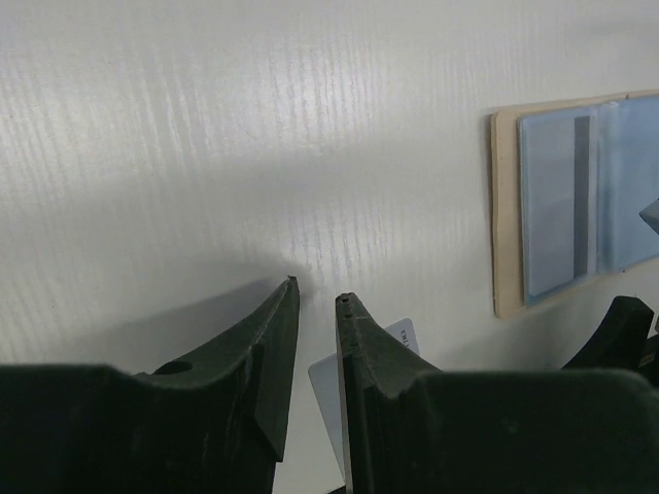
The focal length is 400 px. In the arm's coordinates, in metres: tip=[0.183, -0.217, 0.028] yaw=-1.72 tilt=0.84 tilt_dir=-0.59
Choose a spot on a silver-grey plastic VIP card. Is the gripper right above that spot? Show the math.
Silver-grey plastic VIP card: pixel (323, 373)
Spot straight below the gripper: (301, 294)
Gap right in the image ≈ 0.009 m
Gap up in the image ≈ -0.036 m
Image right, in the arm's axes = (cos(yaw), sin(yaw)) = (cos(-1.72), sin(-1.72)) = (-0.149, -0.989)
Image up, in the arm's axes = (-sin(yaw), cos(yaw)) = (0.989, -0.149)
Move = gap right × image right + gap up × image up = 0.009 × (-0.149, -0.989) + (-0.036) × (0.989, -0.149) = (-0.037, -0.004) m
Goal = tip + move = (0.183, -0.217) + (-0.037, -0.004) = (0.146, -0.221) m
Distance to move = √((-0.037)² + (-0.004)²) = 0.037 m
Lined up (within 0.02 m)? 0.037 ≥ 0.02, so no
